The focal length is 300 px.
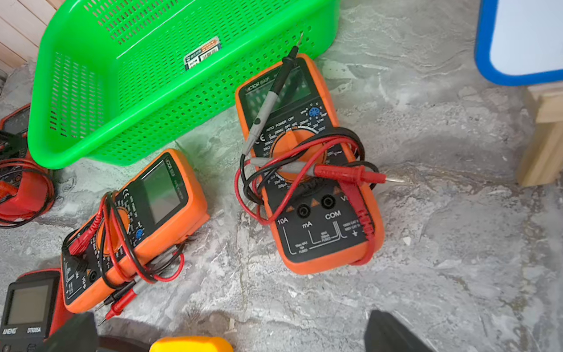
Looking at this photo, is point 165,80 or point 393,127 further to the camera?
point 165,80

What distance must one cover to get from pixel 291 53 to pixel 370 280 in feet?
0.61

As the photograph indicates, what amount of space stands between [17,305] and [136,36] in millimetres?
366

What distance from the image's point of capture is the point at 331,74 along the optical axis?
314 mm

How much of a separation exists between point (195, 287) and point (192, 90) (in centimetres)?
17.5

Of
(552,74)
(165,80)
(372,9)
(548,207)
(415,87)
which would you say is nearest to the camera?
(552,74)

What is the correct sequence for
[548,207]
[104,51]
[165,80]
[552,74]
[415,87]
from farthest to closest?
[104,51] > [165,80] > [415,87] > [548,207] > [552,74]

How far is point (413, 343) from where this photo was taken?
86 millimetres

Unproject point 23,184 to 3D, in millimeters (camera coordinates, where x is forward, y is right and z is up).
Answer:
(332, -328, -11)

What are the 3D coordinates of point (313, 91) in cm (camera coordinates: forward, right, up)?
(26.4, 2.6, 7.0)

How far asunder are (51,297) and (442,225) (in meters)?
0.37

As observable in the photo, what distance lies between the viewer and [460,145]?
0.845ft

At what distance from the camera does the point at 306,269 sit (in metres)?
0.23

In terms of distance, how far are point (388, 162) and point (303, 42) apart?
4.89 inches

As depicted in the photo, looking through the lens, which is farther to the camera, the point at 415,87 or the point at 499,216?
the point at 415,87

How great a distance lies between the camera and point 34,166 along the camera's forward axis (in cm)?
33.9

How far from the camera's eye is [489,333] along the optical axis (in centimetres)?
21.7

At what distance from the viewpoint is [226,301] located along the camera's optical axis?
0.27 metres

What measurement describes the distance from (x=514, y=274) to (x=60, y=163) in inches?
14.49

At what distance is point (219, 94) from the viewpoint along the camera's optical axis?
0.29 metres

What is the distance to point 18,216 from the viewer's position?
340 millimetres

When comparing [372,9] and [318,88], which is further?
[372,9]

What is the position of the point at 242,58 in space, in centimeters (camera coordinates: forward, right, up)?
(26.0, -3.6, 9.8)
